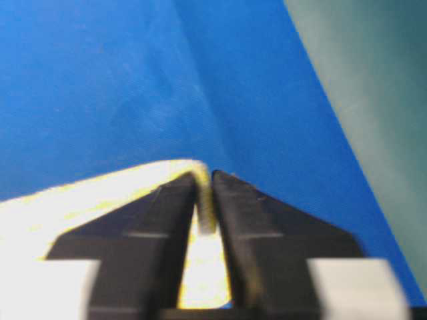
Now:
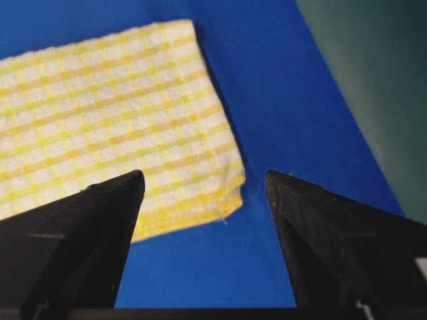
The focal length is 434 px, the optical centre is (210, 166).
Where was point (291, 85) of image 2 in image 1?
[300, 148]
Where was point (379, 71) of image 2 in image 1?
[394, 132]
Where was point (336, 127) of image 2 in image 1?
[348, 195]
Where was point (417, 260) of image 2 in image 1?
on the gripper
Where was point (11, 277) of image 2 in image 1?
on the gripper
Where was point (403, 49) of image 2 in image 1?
[420, 106]
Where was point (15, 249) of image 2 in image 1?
on the gripper
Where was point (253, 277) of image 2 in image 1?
out of view
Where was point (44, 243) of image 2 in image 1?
on the gripper
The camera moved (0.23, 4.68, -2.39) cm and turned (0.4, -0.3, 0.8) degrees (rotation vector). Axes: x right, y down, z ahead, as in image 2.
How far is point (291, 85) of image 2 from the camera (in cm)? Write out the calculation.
Same point in image 1: (300, 148)
Lens distortion: small
Corrected for the turn = (300, 148) rotated by (-0.4, 0.3, -0.8) degrees = (302, 150)
Parallax in y = 150 - 85 = 65 px
Pixels from centre = 150 - 166 = -16 px
Depth = (focal length · move down - pixels from centre · move ahead) / parallax = (434 · 4.68 - (-16) · (-2.39)) / 65 = (2031.12 - 38.24) / 65 = 1992.88 / 65 = 30.7 cm
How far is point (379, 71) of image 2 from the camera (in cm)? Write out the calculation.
Same point in image 1: (394, 132)
Lens distortion: small
Corrected for the turn = (394, 132) rotated by (-0.4, 0.3, -0.8) degrees = (396, 132)
Parallax in y = 132 - 71 = 61 px
Pixels from centre = 132 - 166 = -34 px
Depth = (focal length · move down - pixels from centre · move ahead) / parallax = (434 · 4.68 - (-34) · (-2.39)) / 61 = (2031.12 - 81.26) / 61 = 1949.86 / 61 = 32.0 cm
